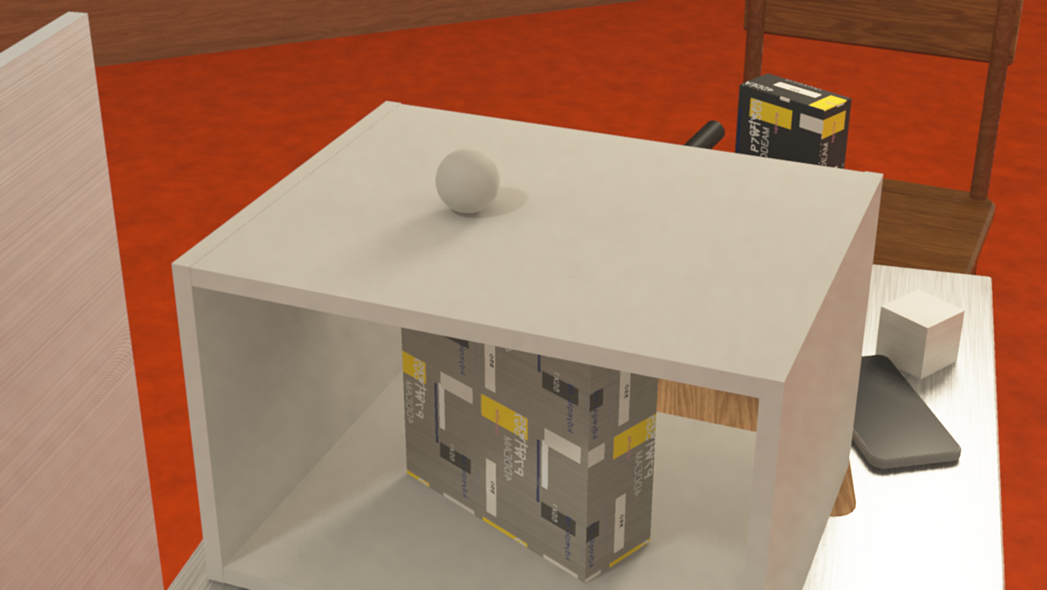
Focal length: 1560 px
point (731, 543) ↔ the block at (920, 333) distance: 29 cm
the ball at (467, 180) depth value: 94 cm
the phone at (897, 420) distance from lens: 116 cm
